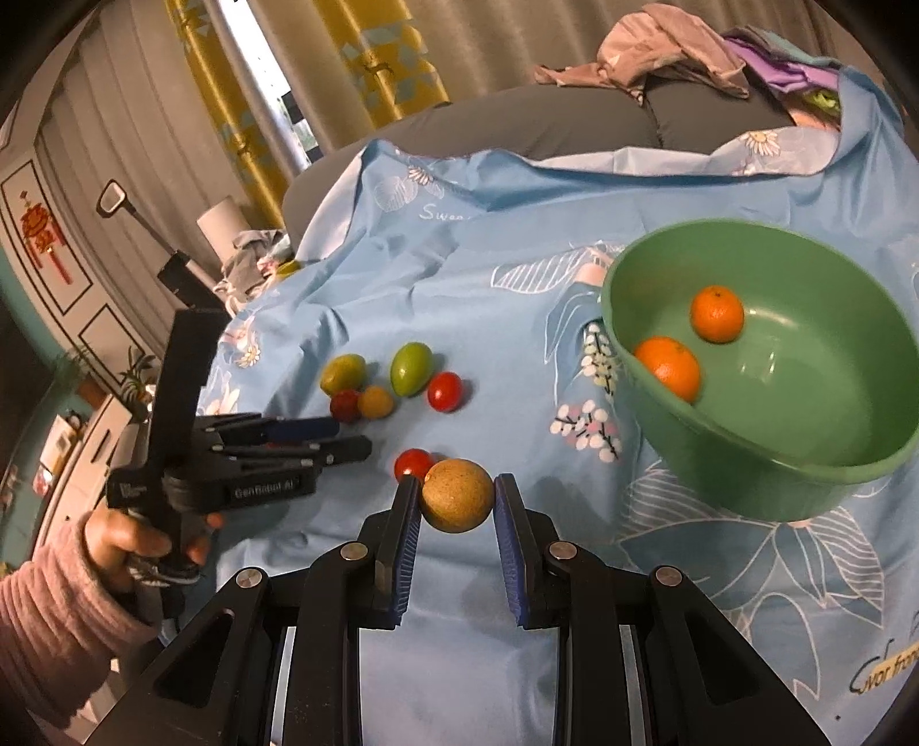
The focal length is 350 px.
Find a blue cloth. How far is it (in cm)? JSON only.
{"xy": [458, 237], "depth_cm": 46.3}
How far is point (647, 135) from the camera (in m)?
0.383
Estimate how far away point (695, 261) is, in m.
0.198
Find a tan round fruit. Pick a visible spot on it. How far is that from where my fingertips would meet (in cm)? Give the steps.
Where the fingertips would meet: pixel (460, 491), depth ≈ 12.9 cm
Tan round fruit: pixel (458, 493), depth ≈ 10.6 cm
Ahead = object depth - fingertip depth = 10.6 - 12.9 = -2.3 cm
Right of the fingertips ≈ -0.1 cm
Down from the fingertips ≈ -0.6 cm
Distance = √(ahead² + right² + down²) = √((-2.3)² + (-0.1)² + (-0.6)²) = 2.4 cm
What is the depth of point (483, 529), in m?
0.178
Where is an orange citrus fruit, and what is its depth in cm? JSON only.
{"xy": [675, 366], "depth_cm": 16.7}
